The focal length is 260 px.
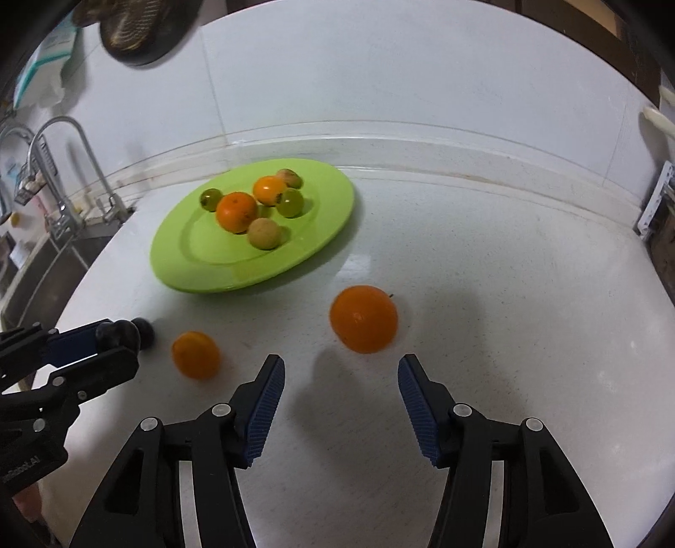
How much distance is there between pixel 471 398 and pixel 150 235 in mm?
385

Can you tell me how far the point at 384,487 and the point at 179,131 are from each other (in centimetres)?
49.6

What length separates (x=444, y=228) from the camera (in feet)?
0.750

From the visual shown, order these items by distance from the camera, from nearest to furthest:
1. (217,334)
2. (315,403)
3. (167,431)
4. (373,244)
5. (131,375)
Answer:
(167,431)
(131,375)
(315,403)
(217,334)
(373,244)

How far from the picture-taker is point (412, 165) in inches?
11.62

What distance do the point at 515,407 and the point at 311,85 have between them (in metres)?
0.373

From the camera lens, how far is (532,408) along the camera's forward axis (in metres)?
0.121

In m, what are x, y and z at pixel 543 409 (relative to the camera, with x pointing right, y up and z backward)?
(0.133, -0.078, -0.119)

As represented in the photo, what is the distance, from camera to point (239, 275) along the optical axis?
0.610 feet

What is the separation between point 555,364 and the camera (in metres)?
0.136

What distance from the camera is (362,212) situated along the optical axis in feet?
0.822

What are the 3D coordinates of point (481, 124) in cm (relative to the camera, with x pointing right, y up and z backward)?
(17.3, 20.6, -23.9)

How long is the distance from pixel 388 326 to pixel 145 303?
222 millimetres

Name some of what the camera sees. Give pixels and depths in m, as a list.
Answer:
- orange [364,318]: 0.137 m

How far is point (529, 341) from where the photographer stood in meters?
0.150

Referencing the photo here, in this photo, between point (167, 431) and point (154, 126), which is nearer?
point (167, 431)

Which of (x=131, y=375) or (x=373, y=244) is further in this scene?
(x=373, y=244)

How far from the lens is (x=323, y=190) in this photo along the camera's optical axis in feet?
0.836
